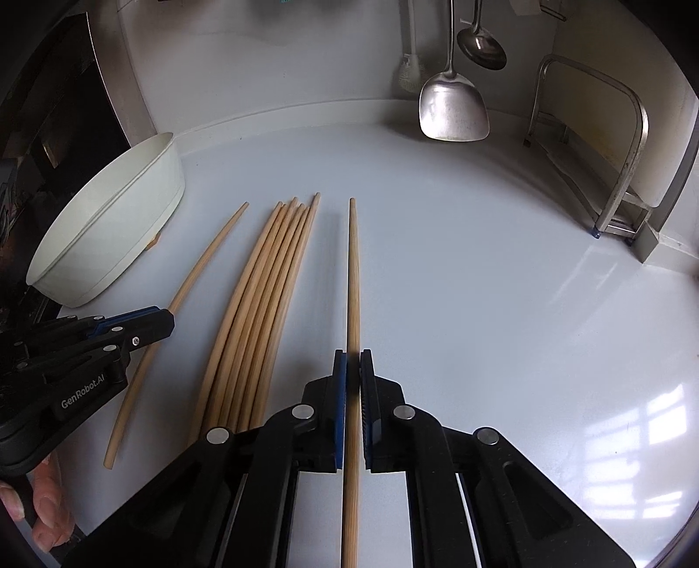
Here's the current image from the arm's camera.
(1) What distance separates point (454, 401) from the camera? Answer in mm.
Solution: Depth: 132mm.
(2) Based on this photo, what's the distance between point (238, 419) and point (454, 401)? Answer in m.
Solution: 0.120m
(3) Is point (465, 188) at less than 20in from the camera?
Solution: Yes.
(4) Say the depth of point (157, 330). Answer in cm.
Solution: Roughly 13.7cm from the viewpoint.
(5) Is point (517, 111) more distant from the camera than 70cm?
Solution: No.
